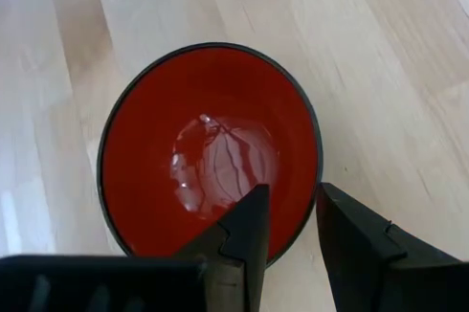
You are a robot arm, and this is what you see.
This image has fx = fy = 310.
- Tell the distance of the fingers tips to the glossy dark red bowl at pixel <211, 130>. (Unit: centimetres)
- The glossy dark red bowl at pixel <211, 130> is 8.3 centimetres away.
